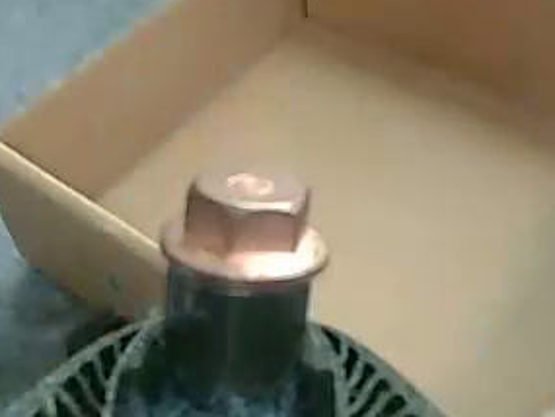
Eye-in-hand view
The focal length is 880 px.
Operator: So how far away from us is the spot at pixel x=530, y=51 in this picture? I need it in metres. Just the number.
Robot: 0.282
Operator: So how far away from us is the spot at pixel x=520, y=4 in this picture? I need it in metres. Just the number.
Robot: 0.274
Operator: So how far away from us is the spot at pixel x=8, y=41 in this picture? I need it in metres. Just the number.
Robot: 0.336
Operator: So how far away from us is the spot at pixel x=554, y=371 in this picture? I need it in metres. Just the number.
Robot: 0.235
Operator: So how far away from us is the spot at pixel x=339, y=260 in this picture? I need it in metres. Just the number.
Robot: 0.260
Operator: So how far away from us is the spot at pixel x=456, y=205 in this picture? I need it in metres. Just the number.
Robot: 0.272
